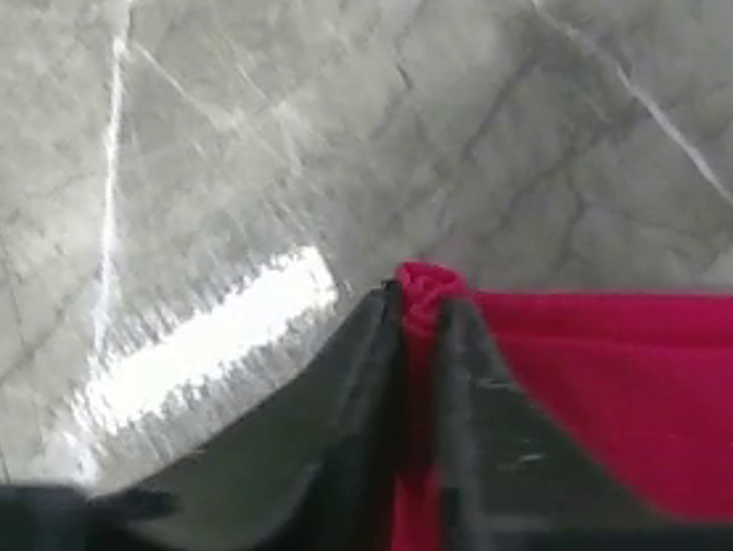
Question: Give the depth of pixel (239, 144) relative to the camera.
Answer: The camera is 15.5 cm from pixel (239, 144).

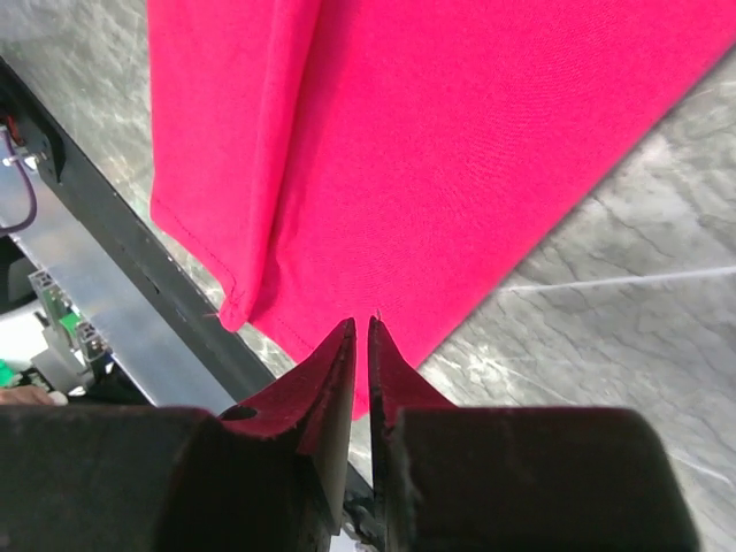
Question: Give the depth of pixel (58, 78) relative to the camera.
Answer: The camera is 33.6 cm from pixel (58, 78).

